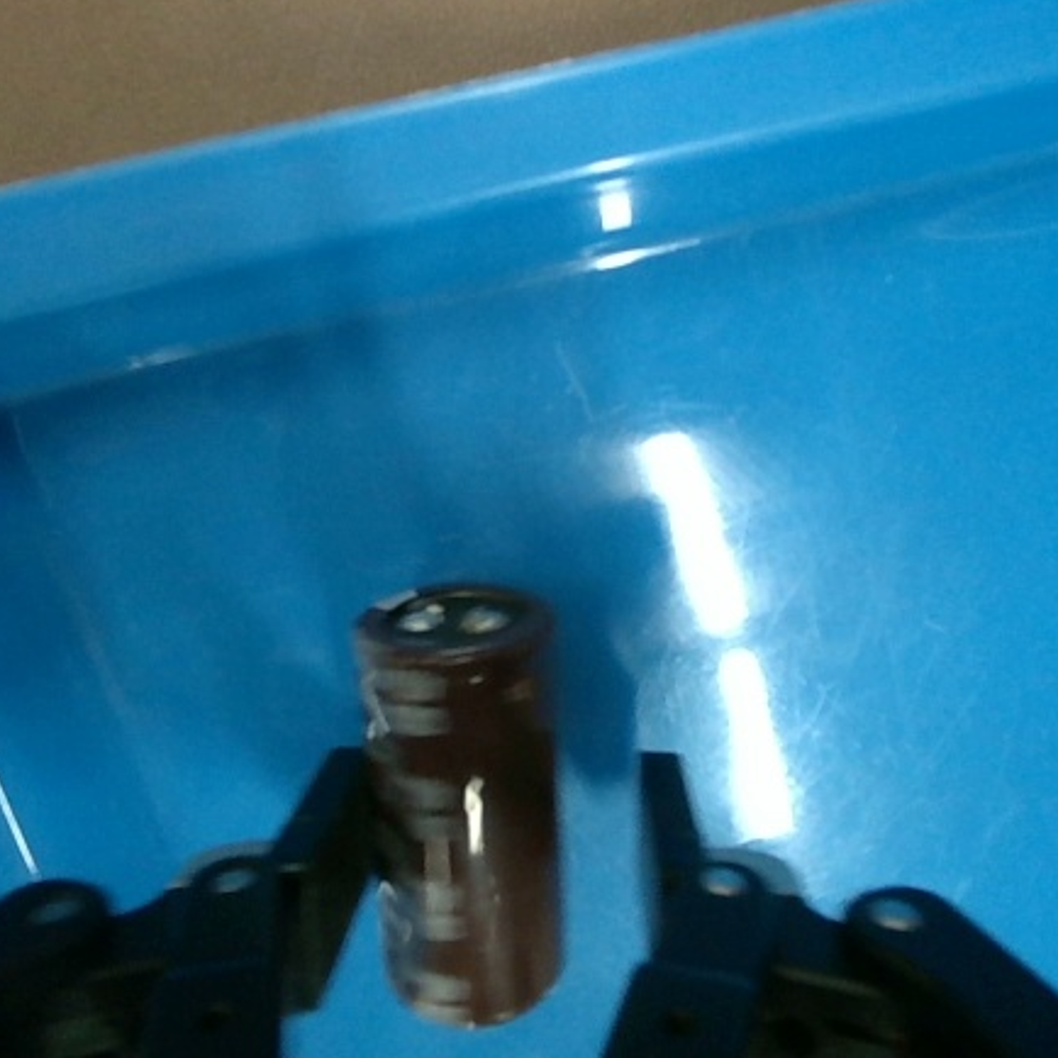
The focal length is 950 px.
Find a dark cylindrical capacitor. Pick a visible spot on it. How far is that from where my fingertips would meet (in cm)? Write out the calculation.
Where the fingertips would meet: pixel (501, 840), depth ≈ 16.4 cm
Dark cylindrical capacitor: pixel (452, 656), depth ≈ 12.3 cm
Forward = object depth - fingertip depth = 12.3 - 16.4 = -4.1 cm
Right of the fingertips ≈ -0.4 cm
Down from the fingertips ≈ -4.0 cm
Total distance = √(forward² + right² + down²) = √((-4.1)² + (-0.4)² + (-4.0)²) = 5.7 cm
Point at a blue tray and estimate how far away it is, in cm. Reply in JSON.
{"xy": [864, 349], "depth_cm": 15.3}
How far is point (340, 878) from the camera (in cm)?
14.2
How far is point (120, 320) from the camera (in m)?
0.118
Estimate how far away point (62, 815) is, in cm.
15.4
